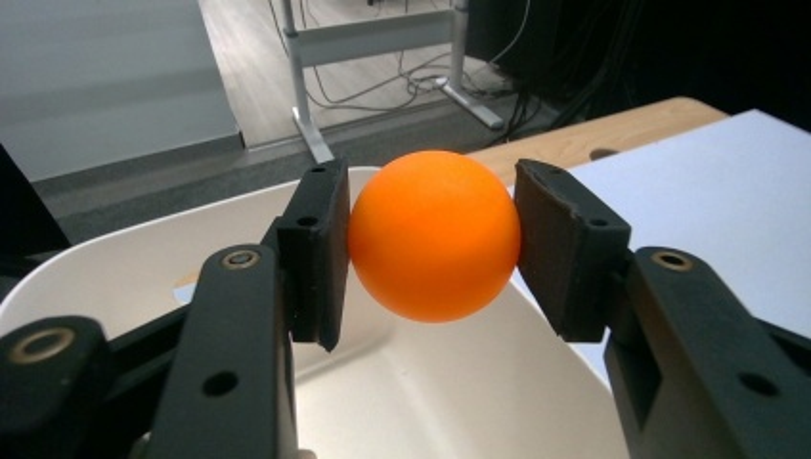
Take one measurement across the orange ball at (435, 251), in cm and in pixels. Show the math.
Actual size ≈ 4.5 cm
Endpoints: (435, 152), (435, 322)
Apparent size = 322 - 152 = 170 px
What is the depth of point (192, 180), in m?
1.595
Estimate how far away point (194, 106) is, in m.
1.619
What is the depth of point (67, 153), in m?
1.526
